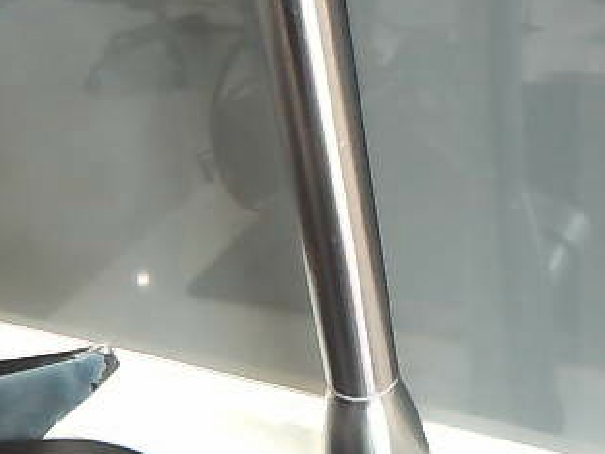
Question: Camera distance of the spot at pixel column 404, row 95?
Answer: Roughly 30.3 centimetres

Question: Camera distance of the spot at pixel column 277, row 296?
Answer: Roughly 38.4 centimetres

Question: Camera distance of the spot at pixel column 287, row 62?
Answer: Roughly 23.7 centimetres

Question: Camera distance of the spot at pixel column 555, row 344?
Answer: Roughly 33.0 centimetres

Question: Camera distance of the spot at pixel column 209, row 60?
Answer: Roughly 33.7 centimetres

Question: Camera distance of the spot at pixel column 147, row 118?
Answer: Roughly 36.8 centimetres

